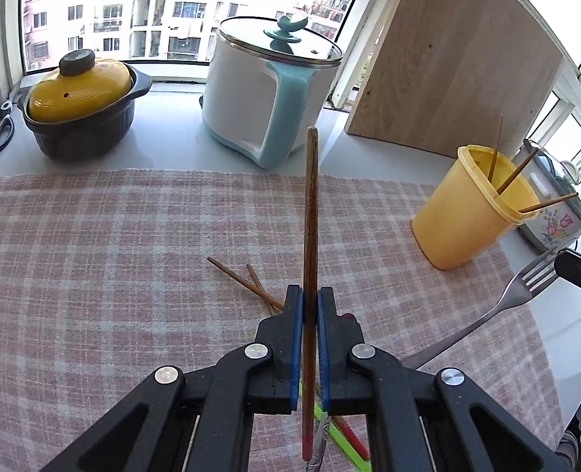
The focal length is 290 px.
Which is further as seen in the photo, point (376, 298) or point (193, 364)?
point (376, 298)

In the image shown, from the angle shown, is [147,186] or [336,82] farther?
[336,82]

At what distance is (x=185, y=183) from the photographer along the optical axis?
31.5cm

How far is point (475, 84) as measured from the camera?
1.412ft

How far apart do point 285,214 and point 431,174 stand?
0.330 metres

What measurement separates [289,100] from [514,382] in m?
0.465

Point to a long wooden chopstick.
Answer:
(310, 217)

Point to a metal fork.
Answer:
[508,305]

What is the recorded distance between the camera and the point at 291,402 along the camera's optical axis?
0.067 m

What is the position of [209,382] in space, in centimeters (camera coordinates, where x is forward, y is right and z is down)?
(7.1, -2.3, 4.1)

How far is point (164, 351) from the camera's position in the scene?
0.212m

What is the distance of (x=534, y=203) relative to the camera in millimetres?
290

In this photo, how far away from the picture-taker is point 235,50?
26.2cm

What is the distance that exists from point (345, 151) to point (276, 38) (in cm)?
21.8

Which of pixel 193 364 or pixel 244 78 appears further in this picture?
pixel 244 78

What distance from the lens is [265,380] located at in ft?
0.239

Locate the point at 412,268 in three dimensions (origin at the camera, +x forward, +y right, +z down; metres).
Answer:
(0.340, 0.154, 0.042)

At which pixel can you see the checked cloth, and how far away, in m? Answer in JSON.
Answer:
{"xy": [73, 263], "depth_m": 0.222}

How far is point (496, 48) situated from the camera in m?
0.367

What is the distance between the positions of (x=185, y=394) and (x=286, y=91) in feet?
0.881
